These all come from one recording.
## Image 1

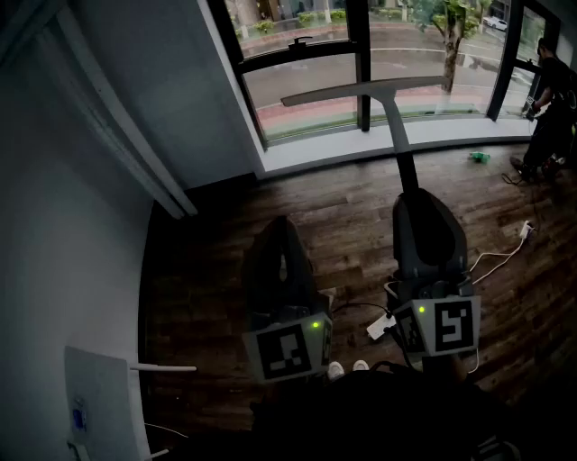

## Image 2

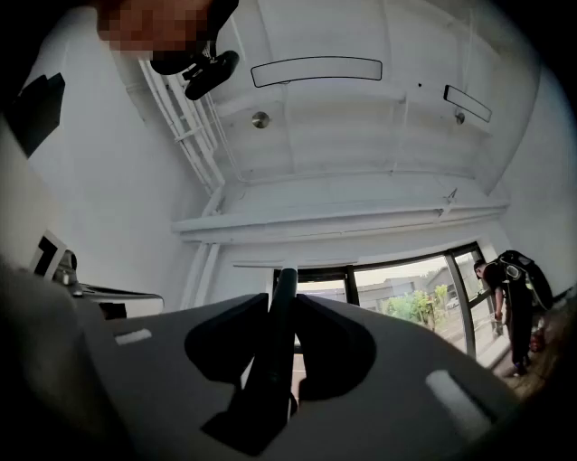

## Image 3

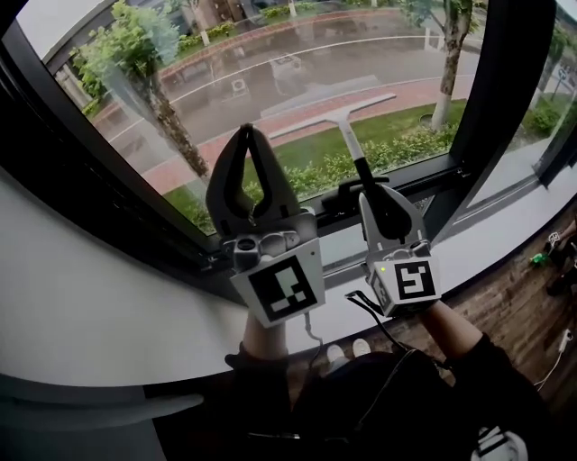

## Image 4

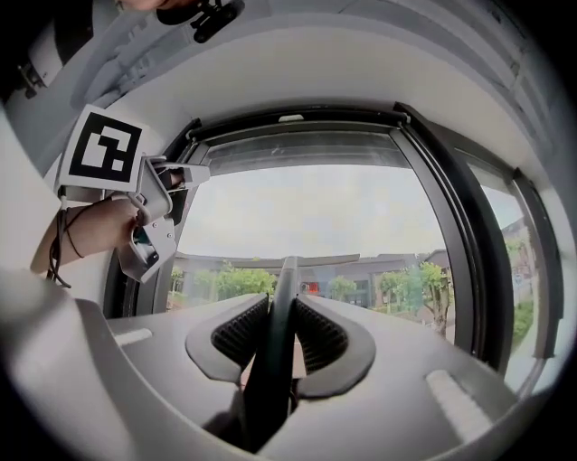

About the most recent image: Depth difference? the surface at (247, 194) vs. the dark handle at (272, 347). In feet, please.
My estimate is 1.1 feet.
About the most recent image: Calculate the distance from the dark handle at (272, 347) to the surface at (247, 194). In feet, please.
Somewhere around 1.3 feet.
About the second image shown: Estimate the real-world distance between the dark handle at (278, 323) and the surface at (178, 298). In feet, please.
approx 6.4 feet
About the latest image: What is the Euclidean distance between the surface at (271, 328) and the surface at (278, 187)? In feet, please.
Approximately 1.2 feet.
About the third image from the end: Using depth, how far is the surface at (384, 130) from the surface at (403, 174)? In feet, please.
It's about 2.6 feet.
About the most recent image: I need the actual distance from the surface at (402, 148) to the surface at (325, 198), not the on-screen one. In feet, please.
approx 1.2 feet
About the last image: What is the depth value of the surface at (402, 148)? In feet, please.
Looks like 1.2 feet.
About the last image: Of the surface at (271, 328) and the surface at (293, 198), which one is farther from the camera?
The surface at (293, 198), by depth.
